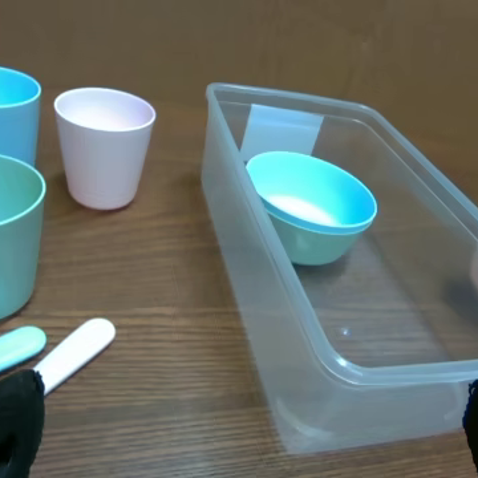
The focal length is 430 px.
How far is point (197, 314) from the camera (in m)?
0.31
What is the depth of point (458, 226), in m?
0.34
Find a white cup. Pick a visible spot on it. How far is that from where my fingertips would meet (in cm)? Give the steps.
Where the fingertips would meet: pixel (253, 393), depth: about 9.5 cm
White cup: pixel (104, 117), depth: about 37.1 cm
Forward = object depth - fingertip depth = 37.1 - 9.5 = 27.6 cm
Right of the fingertips: about -13.2 cm
Down from the fingertips: about -14.0 cm
Straight-line distance = sqrt(forward^2 + right^2 + down^2) = sqrt(27.6^2 + (-13.2)^2 + (-14.0)^2) = 33.6 cm
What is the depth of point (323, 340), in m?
0.19
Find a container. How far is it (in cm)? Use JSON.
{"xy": [376, 329], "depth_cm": 34.5}
